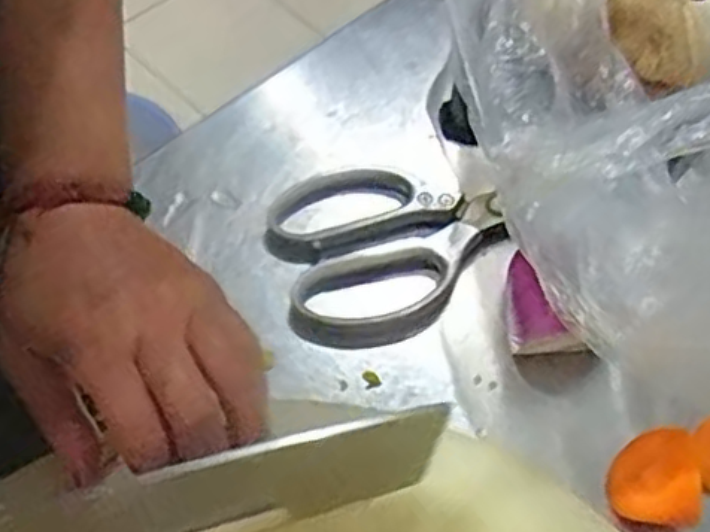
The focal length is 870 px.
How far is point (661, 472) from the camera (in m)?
0.405
